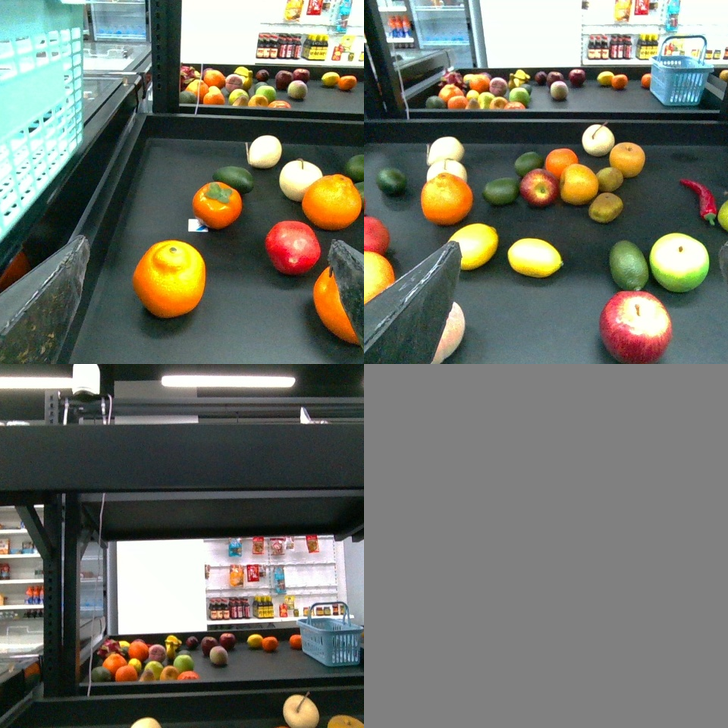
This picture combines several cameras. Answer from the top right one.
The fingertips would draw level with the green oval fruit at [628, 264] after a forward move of 26 cm.
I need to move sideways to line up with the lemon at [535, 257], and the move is 5 cm left.
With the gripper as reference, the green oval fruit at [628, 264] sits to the right.
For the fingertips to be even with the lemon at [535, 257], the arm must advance 28 cm.
